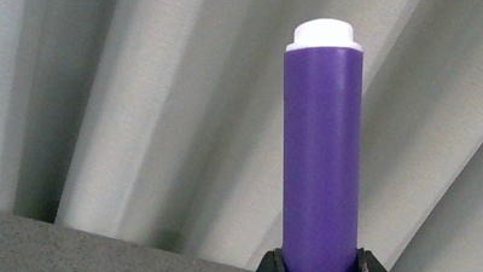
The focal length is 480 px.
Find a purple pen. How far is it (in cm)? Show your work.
Location: (323, 62)
Endpoints: (282, 235), (355, 236)
Apparent span = sqrt((355 - 282)**2 + (236 - 235)**2) = 73 px
Actual span ~ 1.4 cm
Distance from the camera = focal length * actual span / apparent span = 480 * 1.4 / 73 = 9.2 cm
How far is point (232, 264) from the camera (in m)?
0.46
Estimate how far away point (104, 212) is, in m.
0.41
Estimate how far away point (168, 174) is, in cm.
41.7
